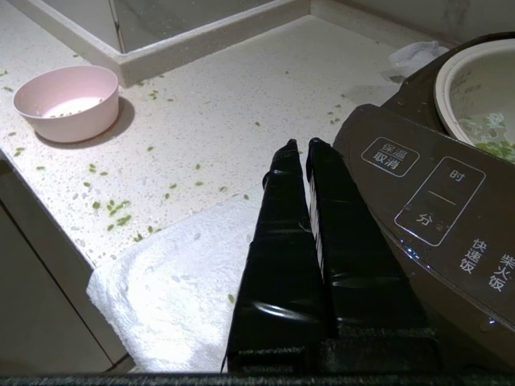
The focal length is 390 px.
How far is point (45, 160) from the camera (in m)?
0.409
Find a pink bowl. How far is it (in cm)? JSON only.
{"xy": [66, 101], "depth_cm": 48.9}
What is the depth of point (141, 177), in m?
0.387
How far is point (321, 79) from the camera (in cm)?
50.4
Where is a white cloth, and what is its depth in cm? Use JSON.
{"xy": [159, 291], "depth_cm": 29.7}
